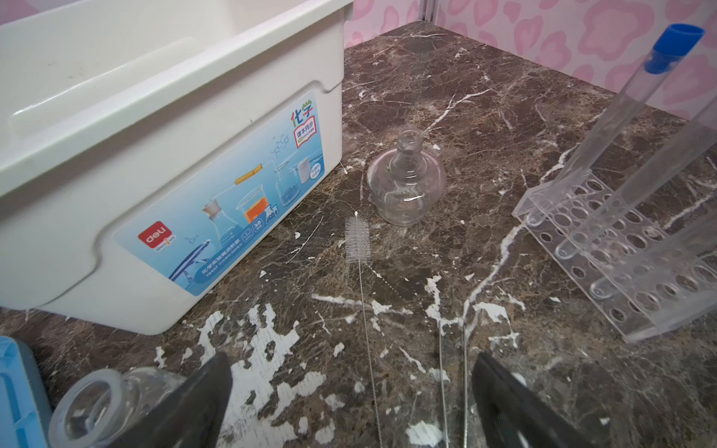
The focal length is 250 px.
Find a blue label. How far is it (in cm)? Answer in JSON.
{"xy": [192, 234], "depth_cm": 19.2}
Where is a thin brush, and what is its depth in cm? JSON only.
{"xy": [357, 237], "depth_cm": 26.2}
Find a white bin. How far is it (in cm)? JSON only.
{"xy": [158, 112], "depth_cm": 13.5}
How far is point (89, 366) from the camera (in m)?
0.22
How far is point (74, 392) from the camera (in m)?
0.14
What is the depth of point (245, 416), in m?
0.19
